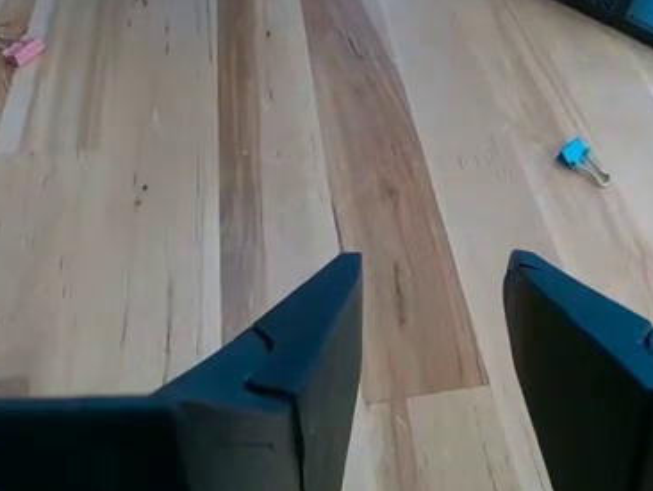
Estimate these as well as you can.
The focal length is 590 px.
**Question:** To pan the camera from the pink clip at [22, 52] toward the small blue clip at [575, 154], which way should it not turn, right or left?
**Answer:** left

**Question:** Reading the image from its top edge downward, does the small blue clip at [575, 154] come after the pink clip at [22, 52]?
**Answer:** yes

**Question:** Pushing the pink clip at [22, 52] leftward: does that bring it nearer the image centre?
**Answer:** no

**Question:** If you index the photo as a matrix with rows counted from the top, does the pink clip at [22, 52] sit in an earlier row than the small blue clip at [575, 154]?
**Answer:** yes

